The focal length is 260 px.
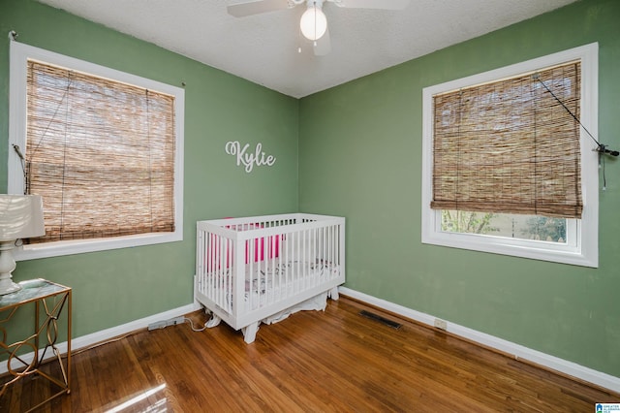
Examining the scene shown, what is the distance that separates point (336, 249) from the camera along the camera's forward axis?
2947 mm

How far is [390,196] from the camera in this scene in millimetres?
2658

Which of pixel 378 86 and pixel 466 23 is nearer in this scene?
pixel 466 23

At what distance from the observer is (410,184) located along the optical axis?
2.51 m

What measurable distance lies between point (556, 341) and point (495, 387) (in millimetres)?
599

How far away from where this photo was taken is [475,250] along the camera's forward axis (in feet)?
7.07

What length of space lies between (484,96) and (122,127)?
9.69ft

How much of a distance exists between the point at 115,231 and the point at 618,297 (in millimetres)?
3546

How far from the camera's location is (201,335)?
2.17 meters

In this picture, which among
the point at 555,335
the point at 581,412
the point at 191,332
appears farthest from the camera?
the point at 191,332

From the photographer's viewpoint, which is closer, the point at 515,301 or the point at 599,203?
the point at 599,203

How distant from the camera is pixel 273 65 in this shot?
260 cm

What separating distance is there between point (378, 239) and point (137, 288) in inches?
89.7

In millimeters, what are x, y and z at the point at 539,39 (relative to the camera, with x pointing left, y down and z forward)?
(-1622, -1183, 1854)

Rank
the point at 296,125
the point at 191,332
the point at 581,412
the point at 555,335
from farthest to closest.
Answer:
the point at 296,125 → the point at 191,332 → the point at 555,335 → the point at 581,412

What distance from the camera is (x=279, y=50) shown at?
2338mm

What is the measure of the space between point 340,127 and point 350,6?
1653 mm

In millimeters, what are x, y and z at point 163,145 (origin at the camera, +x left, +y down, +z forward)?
(1326, -547, 2365)

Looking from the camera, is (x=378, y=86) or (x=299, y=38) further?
(x=378, y=86)

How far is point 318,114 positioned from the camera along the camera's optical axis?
3.30 metres

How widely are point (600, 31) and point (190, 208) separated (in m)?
3.32

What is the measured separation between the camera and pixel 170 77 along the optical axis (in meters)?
2.38

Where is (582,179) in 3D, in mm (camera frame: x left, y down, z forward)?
(-1789, -175, 1718)
